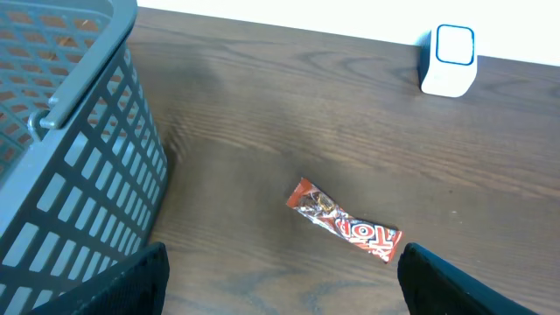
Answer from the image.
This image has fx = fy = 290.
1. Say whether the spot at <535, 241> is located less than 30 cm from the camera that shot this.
Nope
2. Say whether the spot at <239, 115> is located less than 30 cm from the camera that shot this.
Nope
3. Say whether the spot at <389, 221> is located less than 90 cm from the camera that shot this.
Yep
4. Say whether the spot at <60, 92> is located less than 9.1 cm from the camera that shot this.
Nope
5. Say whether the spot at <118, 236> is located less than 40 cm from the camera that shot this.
Yep
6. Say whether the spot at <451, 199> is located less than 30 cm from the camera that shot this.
Nope
